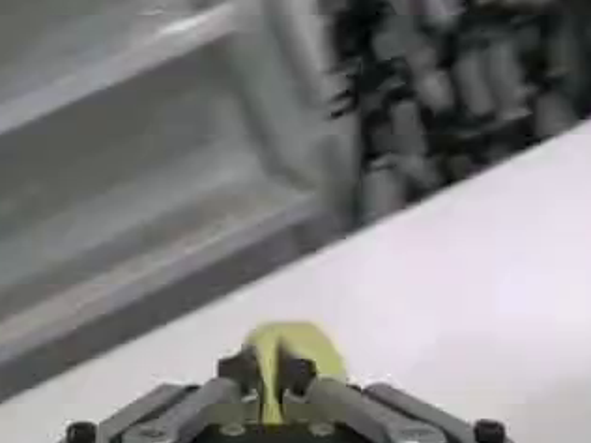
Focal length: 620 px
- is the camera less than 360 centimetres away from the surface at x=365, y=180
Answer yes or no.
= Yes.
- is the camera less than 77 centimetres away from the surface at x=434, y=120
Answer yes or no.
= No.
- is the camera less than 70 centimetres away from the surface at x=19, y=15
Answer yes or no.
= No.
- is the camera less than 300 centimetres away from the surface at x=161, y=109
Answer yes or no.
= Yes.
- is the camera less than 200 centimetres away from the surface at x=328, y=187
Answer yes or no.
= Yes.
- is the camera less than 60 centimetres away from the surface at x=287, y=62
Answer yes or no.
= No.
